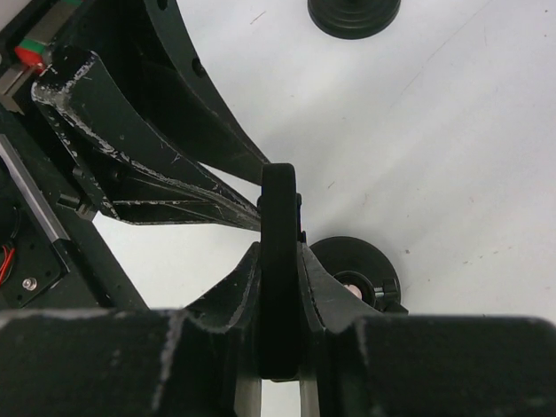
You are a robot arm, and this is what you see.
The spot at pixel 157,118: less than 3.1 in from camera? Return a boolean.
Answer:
False
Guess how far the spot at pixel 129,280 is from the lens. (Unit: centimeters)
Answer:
Close to 39.3 cm.
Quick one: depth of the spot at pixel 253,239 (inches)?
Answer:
Depth: 15.0 in.
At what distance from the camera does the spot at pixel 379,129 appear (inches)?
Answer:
The depth is 15.3 in.
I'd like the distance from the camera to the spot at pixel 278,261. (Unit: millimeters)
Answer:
That's 113 mm.
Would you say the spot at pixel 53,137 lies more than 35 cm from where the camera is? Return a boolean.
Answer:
False
